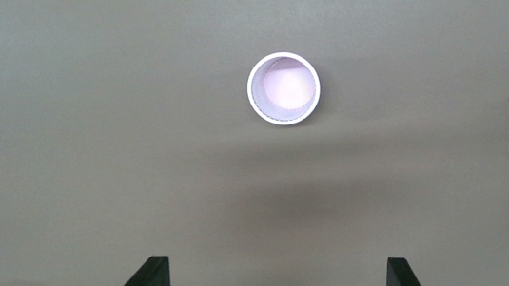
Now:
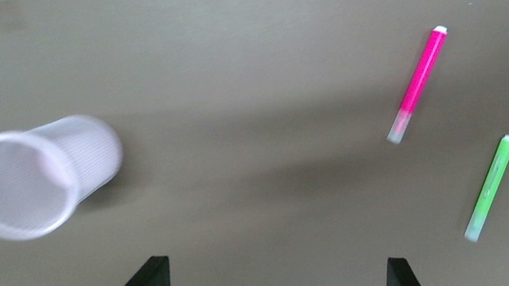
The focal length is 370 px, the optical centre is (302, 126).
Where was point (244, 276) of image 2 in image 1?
[389, 192]
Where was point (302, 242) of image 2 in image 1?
[436, 171]
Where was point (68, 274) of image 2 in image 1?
[262, 172]
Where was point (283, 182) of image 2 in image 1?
[431, 122]
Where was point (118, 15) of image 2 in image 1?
out of view
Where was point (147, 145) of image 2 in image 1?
[338, 83]
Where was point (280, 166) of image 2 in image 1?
[430, 109]
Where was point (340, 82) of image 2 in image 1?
[484, 51]
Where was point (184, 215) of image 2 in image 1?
[353, 138]
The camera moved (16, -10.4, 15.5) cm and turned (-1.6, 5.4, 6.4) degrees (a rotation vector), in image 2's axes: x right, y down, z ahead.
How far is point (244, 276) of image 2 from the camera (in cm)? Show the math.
Same point in image 1: (389, 192)
Lens distortion: small
With the camera's turn undone = (389, 192) rotated by (1.6, -5.4, -6.4) degrees = (359, 172)
Disparity in x = 359 - 244 = 115 px
Pixels from centre = 359 - 302 = 57 px
Depth = (focal length × move right - pixels from centre × move ahead) / disparity = (370 × 16 - 57 × 15.5) / 115 = (5920 - 883.5) / 115 = 5036.5 / 115 = 43.8 cm
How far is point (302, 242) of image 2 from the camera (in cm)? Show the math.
Same point in image 1: (436, 171)
Lens distortion: small
With the camera's turn undone = (436, 171) rotated by (1.6, -5.4, -6.4) degrees = (401, 147)
Disparity in x = 401 - 302 = 99 px
Pixels from centre = 401 - 302 = 99 px
Depth = (focal length × move right - pixels from centre × move ahead) / disparity = (370 × 16 - 99 × 15.5) / 99 = (5920 - 1534.5) / 99 = 4385.5 / 99 = 44.3 cm
